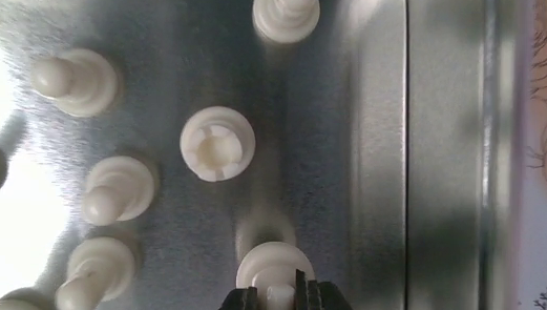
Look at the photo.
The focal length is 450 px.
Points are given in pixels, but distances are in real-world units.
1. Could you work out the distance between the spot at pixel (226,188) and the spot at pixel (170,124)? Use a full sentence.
distance from the spot at pixel (226,188) to the spot at pixel (170,124) is roughly 2.2 cm
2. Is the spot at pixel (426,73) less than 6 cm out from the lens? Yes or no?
No
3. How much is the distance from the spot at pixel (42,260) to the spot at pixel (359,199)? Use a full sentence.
From the spot at pixel (42,260) to the spot at pixel (359,199) it is 8.3 cm.
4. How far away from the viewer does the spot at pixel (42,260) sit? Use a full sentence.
The distance from the camera to the spot at pixel (42,260) is 11.5 cm.
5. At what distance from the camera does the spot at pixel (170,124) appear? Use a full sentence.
The depth of the spot at pixel (170,124) is 11.4 cm.
